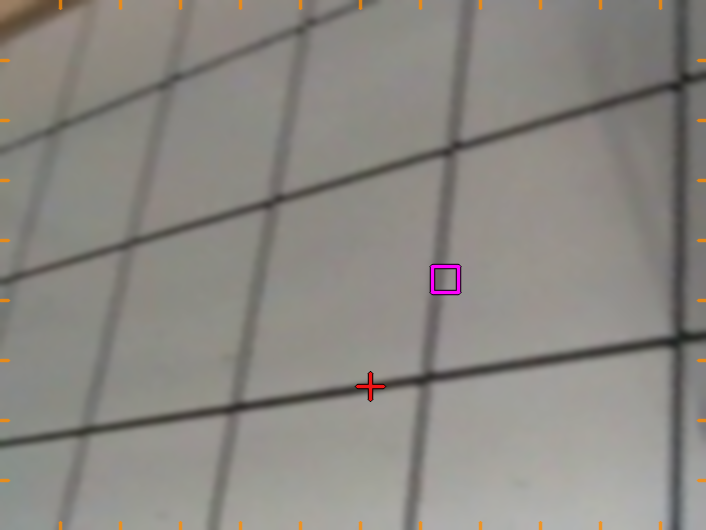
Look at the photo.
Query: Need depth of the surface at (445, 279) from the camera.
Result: 40.5cm
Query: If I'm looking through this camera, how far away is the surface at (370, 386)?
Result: 40.6cm
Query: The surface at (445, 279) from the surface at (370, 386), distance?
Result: 5.0cm
